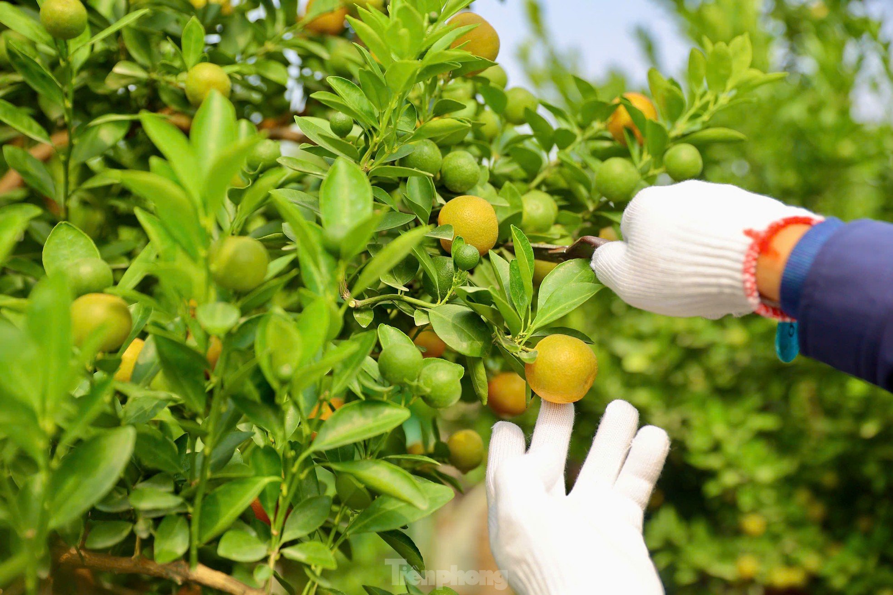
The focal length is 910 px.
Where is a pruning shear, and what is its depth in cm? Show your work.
Position in the image: (570, 250)
Edge pixels: (533, 255), (610, 240)
Apparent size = sqrt((610 - 533)^2 + (255 - 240)^2) = 78 px
Actual size ≈ 4.8 cm
Depth = focal length * actual size / apparent size = 910 * 4.8 / 78 = 56.0 cm
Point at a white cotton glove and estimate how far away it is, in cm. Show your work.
Position in the image: (694, 250)
Edge pixels: (596, 271), (819, 220)
Apparent size = sqrt((819 - 596)^2 + (271 - 220)^2) = 229 px
Actual size ≈ 12.8 cm
Depth = focal length * actual size / apparent size = 910 * 12.8 / 229 = 50.9 cm
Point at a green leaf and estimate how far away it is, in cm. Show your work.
Position in the image: (52, 338)
Edge pixels: (48, 279), (55, 409)
Apparent size = sqrt((55 - 48)^2 + (409 - 279)^2) = 130 px
Actual size ≈ 5.1 cm
Depth = focal length * actual size / apparent size = 910 * 5.1 / 130 = 35.7 cm
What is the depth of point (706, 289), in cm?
50.0
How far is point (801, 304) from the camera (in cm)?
47.0
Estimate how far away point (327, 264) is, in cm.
41.2
